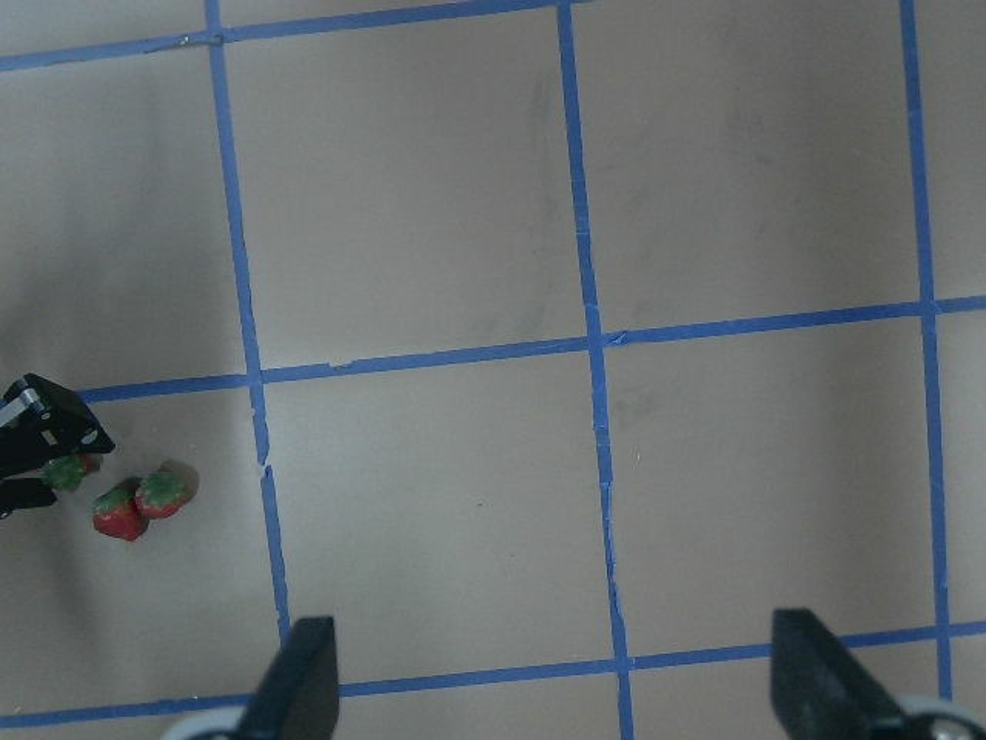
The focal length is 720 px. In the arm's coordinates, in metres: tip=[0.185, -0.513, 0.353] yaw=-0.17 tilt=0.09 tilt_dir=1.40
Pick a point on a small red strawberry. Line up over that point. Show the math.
Small red strawberry: pixel (117, 517)
Where the gripper would land: (518, 447)
Gap right in the image: about -0.277 m
Gap up in the image: about -0.040 m
Image right, in the arm's axes = (cos(yaw), sin(yaw)) = (cos(-0.17), sin(-0.17)) = (0.986, -0.169)
Image up, in the arm's axes = (-sin(yaw), cos(yaw)) = (0.169, 0.986)
Move = gap right * image right + gap up * image up = -0.277 * (0.986, -0.169) + (-0.040) * (0.169, 0.986) = (-0.280, 0.007) m
Target = tip + move = (0.185, -0.513) + (-0.280, 0.007) = (-0.095, -0.506) m
Length of the move = sqrt((-0.280)^2 + 0.007^2) = 0.280 m
Lined up already (within 0.02 m)? 0.280 >= 0.02, so no
